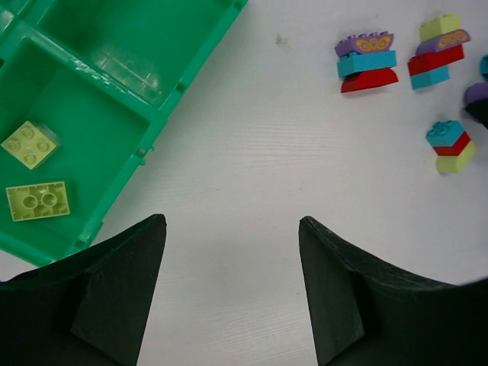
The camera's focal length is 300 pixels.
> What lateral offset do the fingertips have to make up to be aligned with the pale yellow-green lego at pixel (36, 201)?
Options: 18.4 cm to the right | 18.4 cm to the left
18.4 cm to the left
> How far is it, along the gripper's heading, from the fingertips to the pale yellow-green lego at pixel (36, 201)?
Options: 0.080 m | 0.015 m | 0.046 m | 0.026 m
0.080 m
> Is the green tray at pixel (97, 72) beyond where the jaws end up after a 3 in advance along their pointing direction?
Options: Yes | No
Yes
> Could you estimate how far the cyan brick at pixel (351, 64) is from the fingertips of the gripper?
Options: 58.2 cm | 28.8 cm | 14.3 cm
28.8 cm
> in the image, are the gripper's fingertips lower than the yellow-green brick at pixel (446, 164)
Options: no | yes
yes
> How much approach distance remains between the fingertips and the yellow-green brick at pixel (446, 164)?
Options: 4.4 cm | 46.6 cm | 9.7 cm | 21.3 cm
21.3 cm
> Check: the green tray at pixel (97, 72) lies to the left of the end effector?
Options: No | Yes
Yes
